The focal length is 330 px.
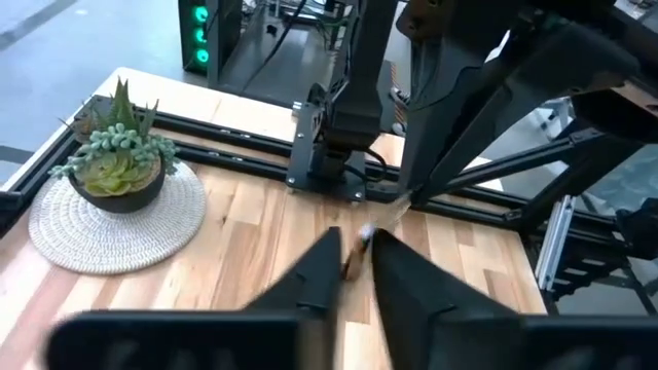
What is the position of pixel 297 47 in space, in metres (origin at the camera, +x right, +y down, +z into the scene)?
(-0.234, -0.975, 2.299)

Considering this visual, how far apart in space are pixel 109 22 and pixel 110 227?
2310 mm

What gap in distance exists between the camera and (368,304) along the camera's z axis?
0.434 metres

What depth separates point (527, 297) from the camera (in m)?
0.505

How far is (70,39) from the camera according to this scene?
1.891 meters

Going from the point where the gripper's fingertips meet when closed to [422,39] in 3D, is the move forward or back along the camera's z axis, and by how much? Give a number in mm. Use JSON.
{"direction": "forward", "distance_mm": 31}

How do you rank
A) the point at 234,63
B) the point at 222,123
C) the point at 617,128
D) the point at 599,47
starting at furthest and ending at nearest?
1. the point at 234,63
2. the point at 222,123
3. the point at 617,128
4. the point at 599,47

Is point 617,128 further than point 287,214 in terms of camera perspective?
No

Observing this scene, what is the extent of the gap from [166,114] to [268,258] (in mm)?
302

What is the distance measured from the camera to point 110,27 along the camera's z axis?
2059 mm

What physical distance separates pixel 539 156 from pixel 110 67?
212.9 cm

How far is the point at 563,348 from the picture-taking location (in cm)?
3.6

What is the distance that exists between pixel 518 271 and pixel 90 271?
1.957 ft

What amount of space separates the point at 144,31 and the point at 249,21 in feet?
2.196

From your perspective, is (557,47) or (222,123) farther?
(222,123)

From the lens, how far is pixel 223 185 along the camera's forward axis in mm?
497

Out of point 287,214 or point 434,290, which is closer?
point 434,290

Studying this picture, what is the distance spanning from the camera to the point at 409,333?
7.0 cm

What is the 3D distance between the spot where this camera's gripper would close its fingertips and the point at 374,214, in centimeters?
43.1

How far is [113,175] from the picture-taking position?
36.9cm

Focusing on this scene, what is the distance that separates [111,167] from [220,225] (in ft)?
0.482

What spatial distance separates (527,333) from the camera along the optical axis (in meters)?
0.035

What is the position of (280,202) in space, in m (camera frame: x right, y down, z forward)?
(-0.077, 0.022, 0.502)

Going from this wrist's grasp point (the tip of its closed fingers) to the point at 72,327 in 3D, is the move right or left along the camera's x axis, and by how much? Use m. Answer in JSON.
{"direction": "left", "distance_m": 0.037}

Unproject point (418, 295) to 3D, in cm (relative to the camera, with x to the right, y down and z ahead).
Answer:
(1.7, 2.1, 6.4)

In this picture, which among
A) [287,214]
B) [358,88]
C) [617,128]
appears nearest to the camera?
[617,128]

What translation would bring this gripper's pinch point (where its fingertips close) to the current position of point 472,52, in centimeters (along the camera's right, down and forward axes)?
(3.8, -6.5, 0.3)
